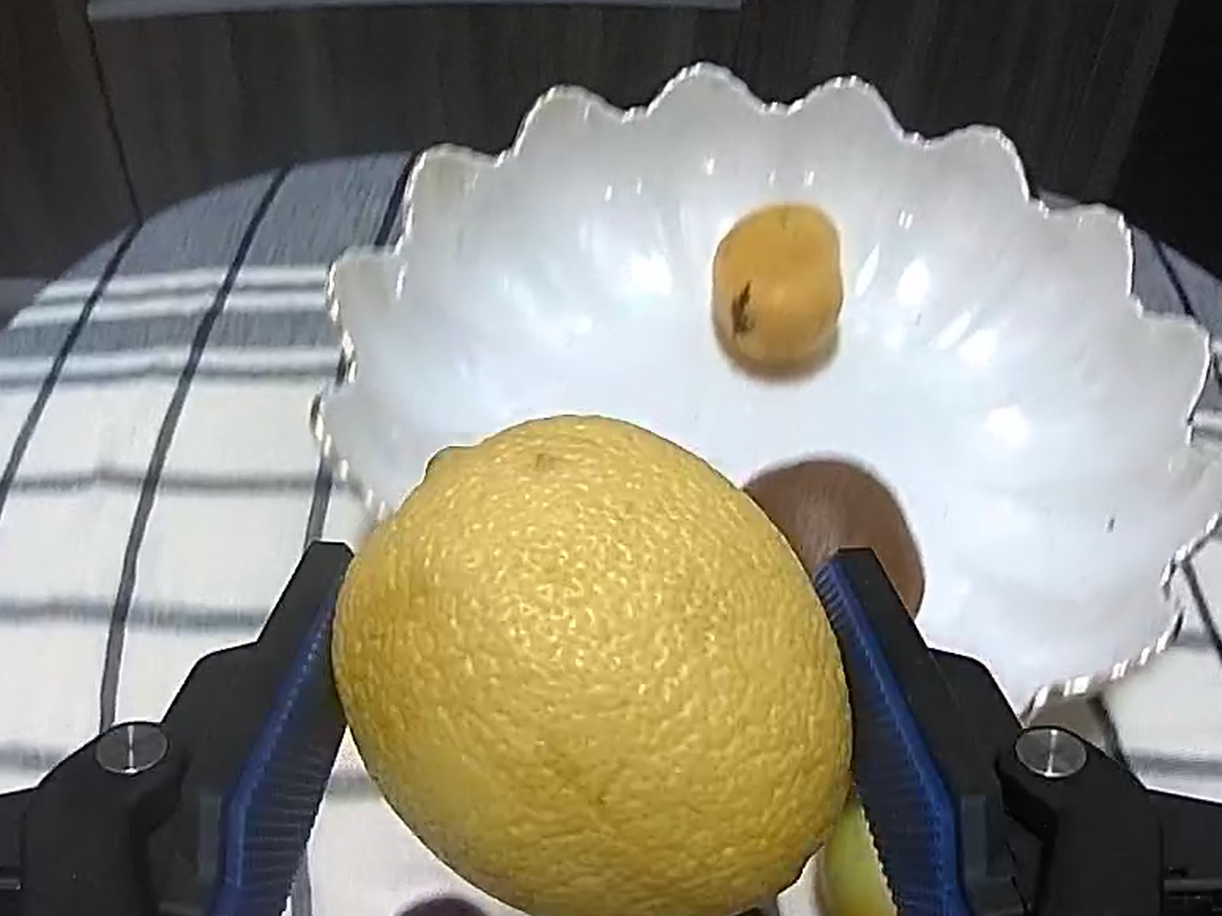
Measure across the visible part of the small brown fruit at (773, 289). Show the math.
Actual size ≈ 4.7 cm
Opposite edges: (713, 289), (842, 289)
Size in pixels = 842 - 713 = 129 px
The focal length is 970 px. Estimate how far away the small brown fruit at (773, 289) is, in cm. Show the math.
Distance from the camera = focal length × actual size / size in pixels = 970 × 4.7 / 129 = 35.3 cm
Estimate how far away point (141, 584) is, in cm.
28.2
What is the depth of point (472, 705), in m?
0.084
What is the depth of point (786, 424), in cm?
33.6
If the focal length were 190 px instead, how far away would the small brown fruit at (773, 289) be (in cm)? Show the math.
Distance from the camera = focal length × actual size / size in pixels = 190 × 4.7 / 129 = 6.9 cm
